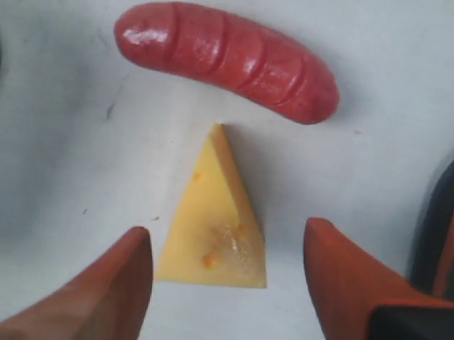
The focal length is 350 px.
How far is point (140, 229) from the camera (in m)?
0.111
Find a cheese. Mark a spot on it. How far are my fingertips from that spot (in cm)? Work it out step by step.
Where the fingertips would meet: at (230, 253), depth ≈ 12.0 cm
Cheese: at (215, 244), depth ≈ 15.4 cm
Forward = object depth - fingertip depth = 15.4 - 12.0 = 3.4 cm
Right of the fingertips ≈ -0.6 cm
Down from the fingertips ≈ 0.6 cm
Straight-line distance = √(forward² + right² + down²) = √(3.4² + (-0.6)² + 0.6²) = 3.5 cm
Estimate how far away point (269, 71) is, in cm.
13.2
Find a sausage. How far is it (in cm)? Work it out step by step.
Pixel: (213, 46)
Opposite edges: (120, 16), (338, 94)
Apparent size = √((338 - 120)² + (94 - 16)²) = 232 px
Physical size ≈ 9.0 cm
Depth = focal length · physical size / apparent size = 350 · 9.0 / 232 = 13.6 cm
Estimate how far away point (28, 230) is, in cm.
20.1
